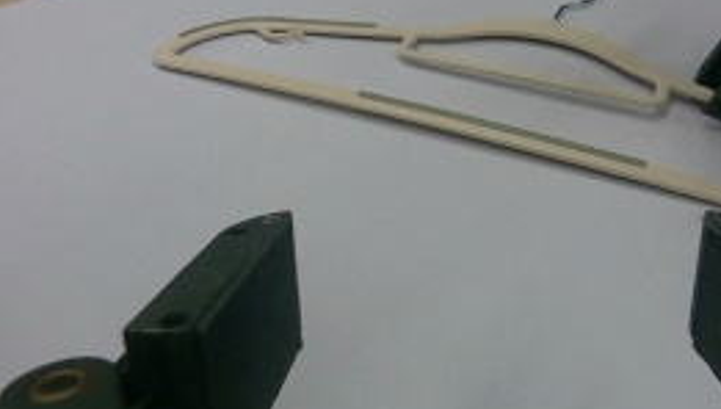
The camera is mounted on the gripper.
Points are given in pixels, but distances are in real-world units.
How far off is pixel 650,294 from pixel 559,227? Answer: 4.7 centimeters
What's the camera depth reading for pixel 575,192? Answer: 26.6 centimeters
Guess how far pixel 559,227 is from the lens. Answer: 24.9 centimeters
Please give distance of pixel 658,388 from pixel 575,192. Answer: 10.1 centimeters
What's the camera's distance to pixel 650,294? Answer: 22.0 centimeters
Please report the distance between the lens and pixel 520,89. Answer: 33.0 centimeters
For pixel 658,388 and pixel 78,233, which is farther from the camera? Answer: Pixel 78,233
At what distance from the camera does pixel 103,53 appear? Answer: 38.0 centimeters
